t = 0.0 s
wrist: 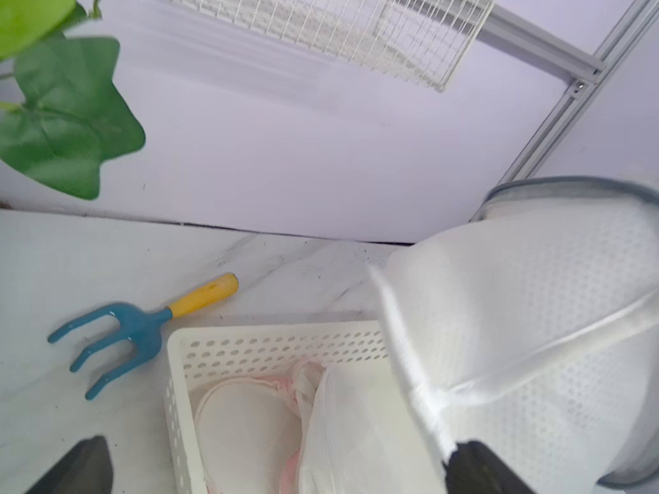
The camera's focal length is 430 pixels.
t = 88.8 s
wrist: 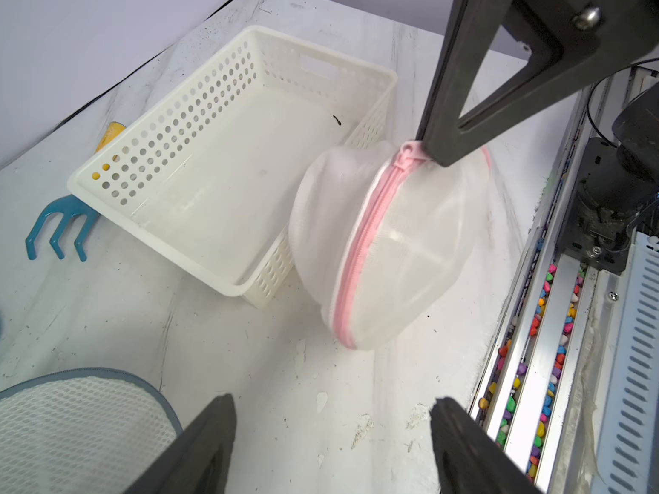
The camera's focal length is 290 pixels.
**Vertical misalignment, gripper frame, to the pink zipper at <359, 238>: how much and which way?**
3.0 centimetres up

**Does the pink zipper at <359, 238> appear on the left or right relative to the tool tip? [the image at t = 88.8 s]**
right

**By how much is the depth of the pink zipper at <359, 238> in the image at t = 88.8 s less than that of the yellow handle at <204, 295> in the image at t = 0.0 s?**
36.5 centimetres

